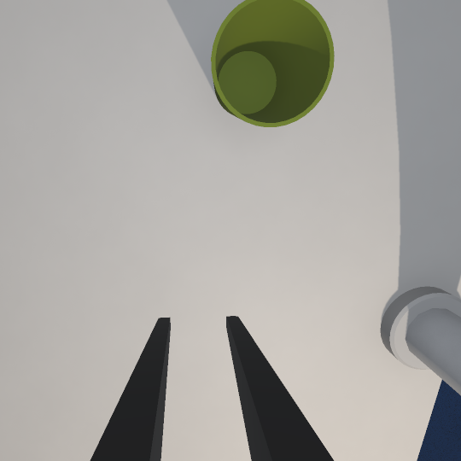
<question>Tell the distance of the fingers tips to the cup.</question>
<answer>About 255 mm.</answer>
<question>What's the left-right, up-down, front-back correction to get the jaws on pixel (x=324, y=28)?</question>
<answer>Estimate: 87 mm to the right, 153 mm up and 115 mm forward.</answer>
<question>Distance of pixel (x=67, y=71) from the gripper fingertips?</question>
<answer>263 mm from the fingertips.</answer>
